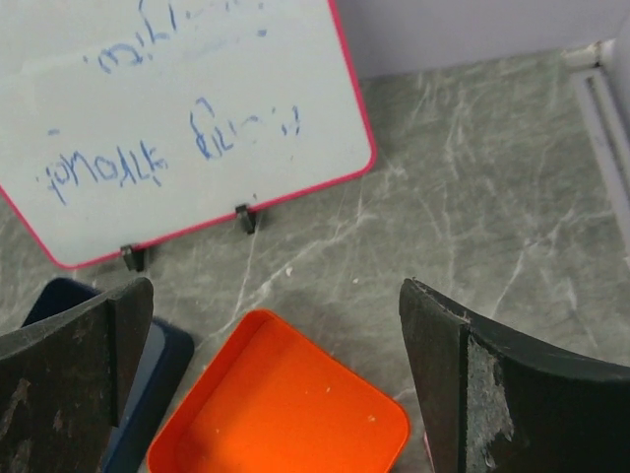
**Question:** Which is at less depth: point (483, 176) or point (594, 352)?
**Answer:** point (594, 352)

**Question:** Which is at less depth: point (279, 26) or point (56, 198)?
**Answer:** point (279, 26)

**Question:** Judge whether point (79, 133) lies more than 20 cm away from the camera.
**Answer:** yes

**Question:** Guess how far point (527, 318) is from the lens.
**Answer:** approx. 42.2 cm

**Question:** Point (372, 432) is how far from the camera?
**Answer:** approx. 40.8 cm

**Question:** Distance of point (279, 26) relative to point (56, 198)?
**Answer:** approx. 31.7 cm

